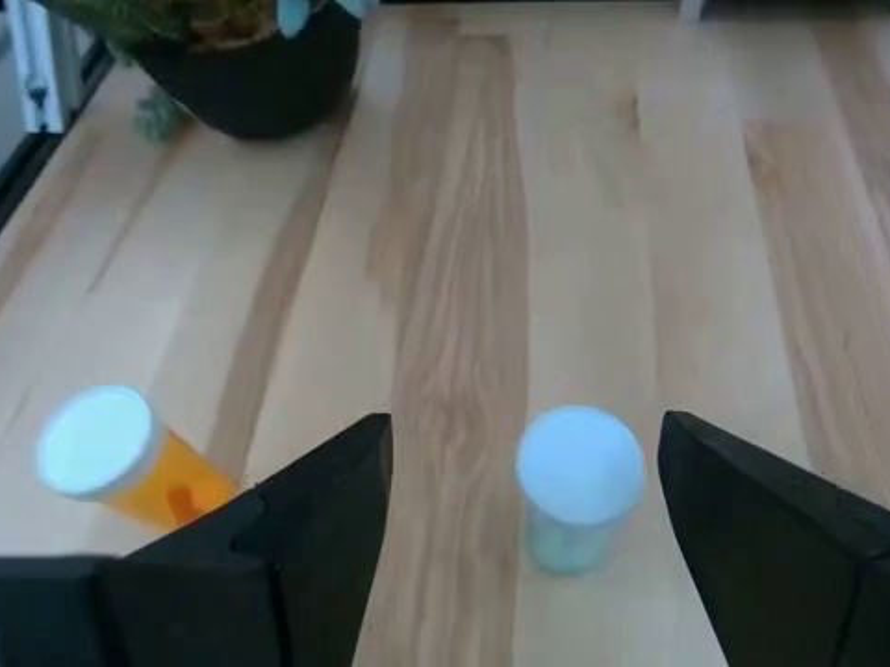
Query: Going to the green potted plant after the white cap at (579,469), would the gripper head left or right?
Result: Left
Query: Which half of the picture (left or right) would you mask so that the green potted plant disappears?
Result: Left
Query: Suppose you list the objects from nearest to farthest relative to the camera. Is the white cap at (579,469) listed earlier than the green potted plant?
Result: Yes
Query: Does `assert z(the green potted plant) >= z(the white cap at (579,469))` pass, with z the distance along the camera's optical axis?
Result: Yes
